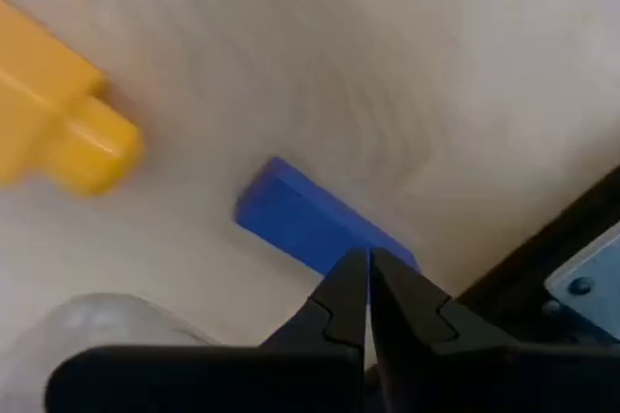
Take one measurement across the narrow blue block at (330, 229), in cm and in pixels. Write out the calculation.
Actual span ~ 2.7 cm
Opposite edges: (306, 264), (347, 206)
Apparent span = sqrt((347 - 306)**2 + (264 - 206)**2) = 71 px
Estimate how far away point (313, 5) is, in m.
0.116
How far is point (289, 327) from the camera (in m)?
0.064
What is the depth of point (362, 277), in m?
0.085
